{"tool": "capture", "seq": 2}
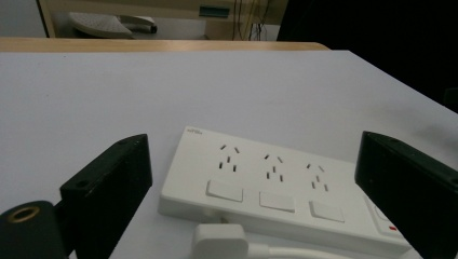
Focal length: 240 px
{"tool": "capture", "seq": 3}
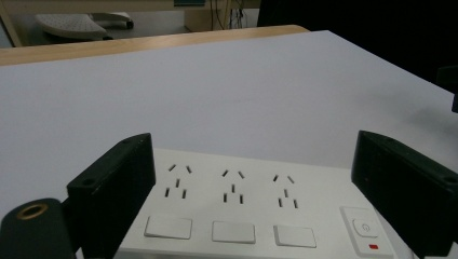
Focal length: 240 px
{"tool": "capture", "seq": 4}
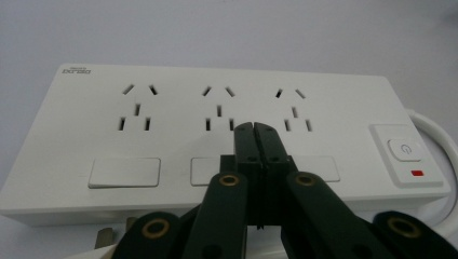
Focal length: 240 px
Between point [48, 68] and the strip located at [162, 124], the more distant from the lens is point [48, 68].
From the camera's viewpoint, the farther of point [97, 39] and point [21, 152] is point [97, 39].
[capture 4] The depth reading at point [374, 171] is 0.122 m.
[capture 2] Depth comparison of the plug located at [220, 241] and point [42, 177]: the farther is point [42, 177].
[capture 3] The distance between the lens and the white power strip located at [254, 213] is 0.174 m.
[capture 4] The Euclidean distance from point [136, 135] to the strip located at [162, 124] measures 0.014 m.
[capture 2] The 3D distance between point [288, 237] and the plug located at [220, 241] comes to 0.072 m.
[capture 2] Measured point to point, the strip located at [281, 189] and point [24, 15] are 1.474 m apart.
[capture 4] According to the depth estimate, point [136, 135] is 0.117 m from the camera.
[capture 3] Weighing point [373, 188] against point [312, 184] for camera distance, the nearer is point [373, 188].
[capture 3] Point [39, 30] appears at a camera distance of 1.497 m.
